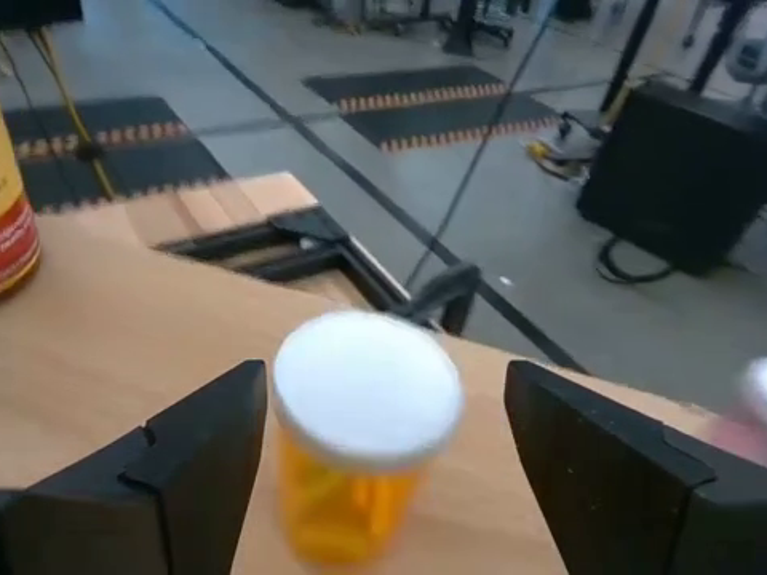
Input: Robot, how far up or down in your own frame do you need to shift to line up with the orange vial at (360, 432), in centimeters?
Output: 1.0 cm down
Input: From the jaws, how far left or right is the orange vial at (360, 432), in centimeters?
Output: 0.7 cm to the left
Input: In this picture, how far from the camera is the orange vial at (360, 432)?
A) 10.8 cm B) 22.6 cm C) 15.6 cm D) 7.4 cm
Output: A
